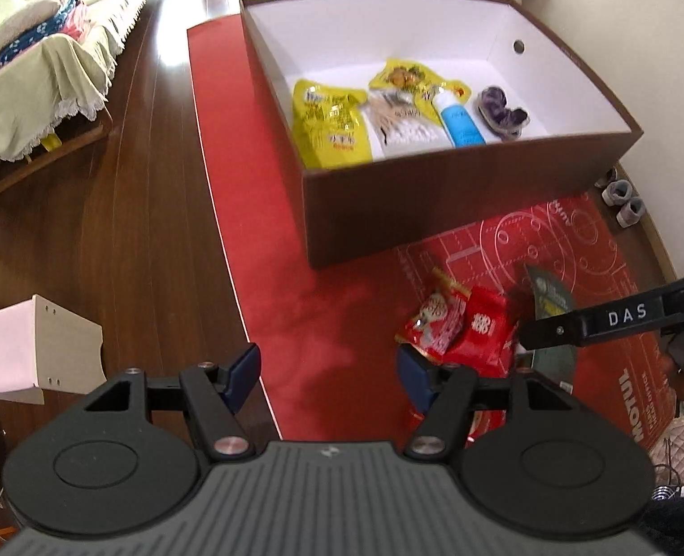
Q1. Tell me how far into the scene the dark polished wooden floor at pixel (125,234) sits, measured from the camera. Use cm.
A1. 95.0 centimeters

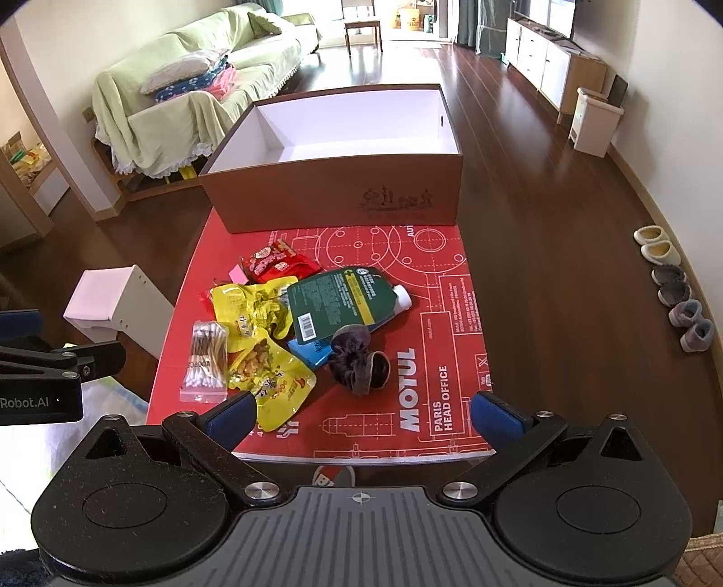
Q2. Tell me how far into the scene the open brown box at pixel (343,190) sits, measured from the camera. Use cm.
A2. 41.1 centimeters

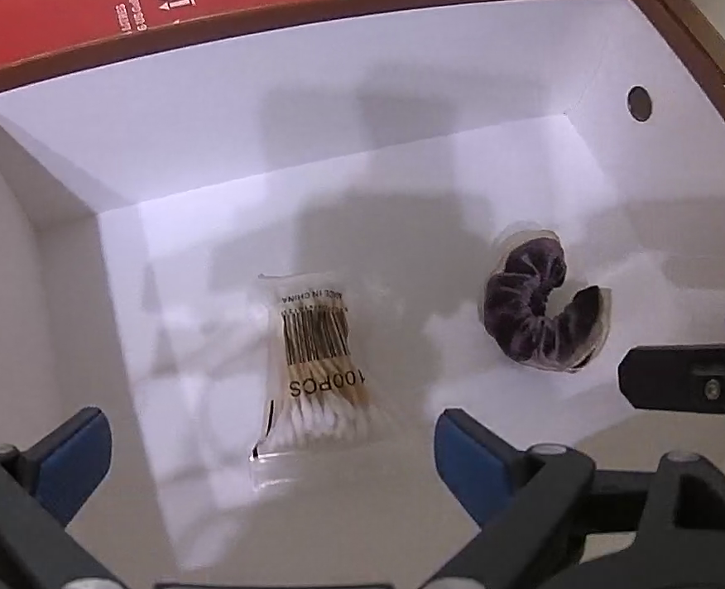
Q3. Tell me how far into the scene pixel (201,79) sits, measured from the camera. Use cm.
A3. 24.8 centimeters

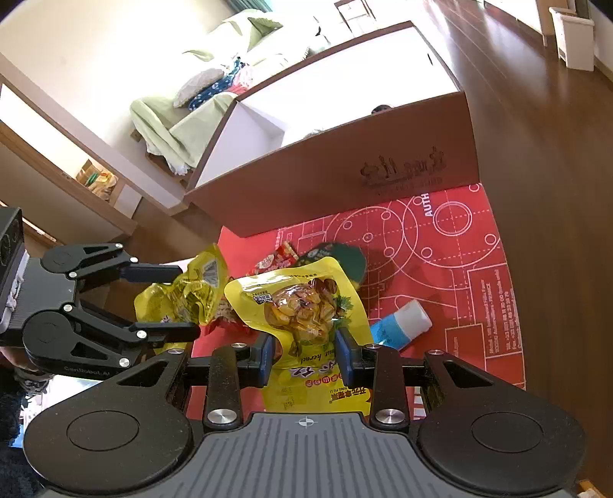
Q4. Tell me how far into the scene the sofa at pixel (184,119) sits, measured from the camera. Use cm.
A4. 146.6 centimeters

